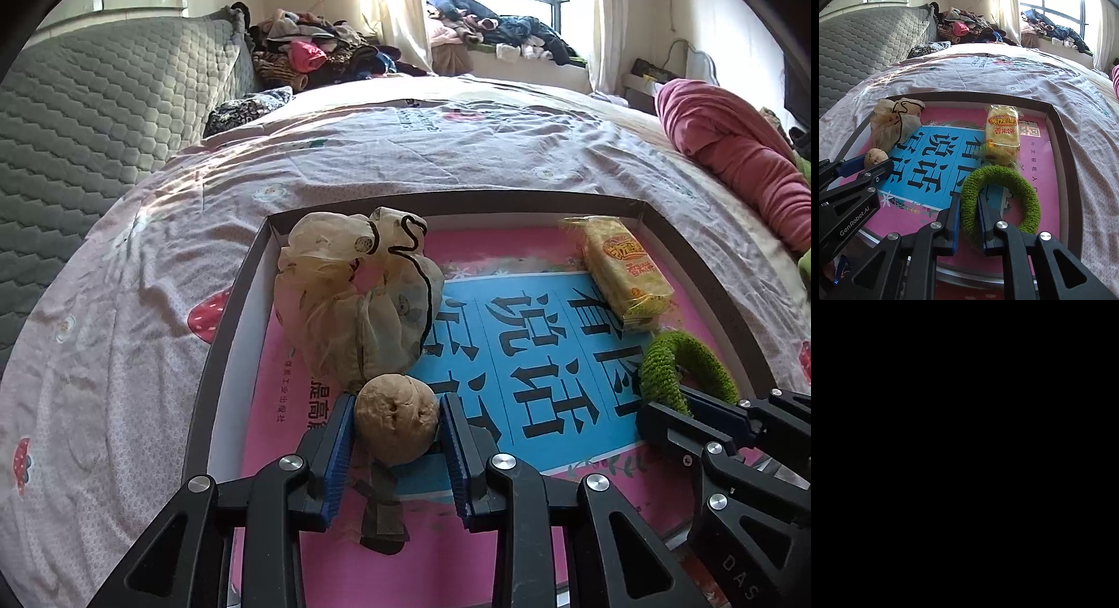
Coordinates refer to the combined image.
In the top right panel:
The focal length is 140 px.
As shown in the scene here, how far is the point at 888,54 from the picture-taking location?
0.652 m

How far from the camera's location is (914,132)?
20.1 cm

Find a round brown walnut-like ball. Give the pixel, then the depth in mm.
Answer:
(875, 158), 144 mm

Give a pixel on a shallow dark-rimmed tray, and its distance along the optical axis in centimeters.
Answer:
(1059,129), 15.8 centimeters

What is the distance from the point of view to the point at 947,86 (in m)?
0.286

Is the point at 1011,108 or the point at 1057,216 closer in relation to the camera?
the point at 1057,216

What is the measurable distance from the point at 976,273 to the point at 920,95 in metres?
0.265

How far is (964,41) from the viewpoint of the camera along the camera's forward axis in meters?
1.186

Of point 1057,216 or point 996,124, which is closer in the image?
point 1057,216

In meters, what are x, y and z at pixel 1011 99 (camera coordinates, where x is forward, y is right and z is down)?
(0.203, 0.065, -0.078)

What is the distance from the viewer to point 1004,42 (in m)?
1.372

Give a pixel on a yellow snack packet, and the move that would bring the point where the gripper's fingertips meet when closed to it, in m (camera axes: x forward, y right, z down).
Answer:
(1002, 134), offset (0.023, 0.034, -0.064)

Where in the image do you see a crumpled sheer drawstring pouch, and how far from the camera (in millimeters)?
(894,124), 177 millimeters

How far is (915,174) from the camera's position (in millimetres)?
152

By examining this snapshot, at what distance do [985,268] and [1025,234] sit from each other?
0.055 metres

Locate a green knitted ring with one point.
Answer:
(1001, 198)

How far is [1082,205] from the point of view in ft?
0.275

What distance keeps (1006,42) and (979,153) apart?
191.9cm

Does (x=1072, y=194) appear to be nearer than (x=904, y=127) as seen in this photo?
Yes

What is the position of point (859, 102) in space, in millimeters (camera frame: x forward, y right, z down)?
(324, -337, -155)

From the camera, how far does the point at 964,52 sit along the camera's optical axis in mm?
703

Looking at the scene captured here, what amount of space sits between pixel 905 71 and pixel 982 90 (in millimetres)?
357
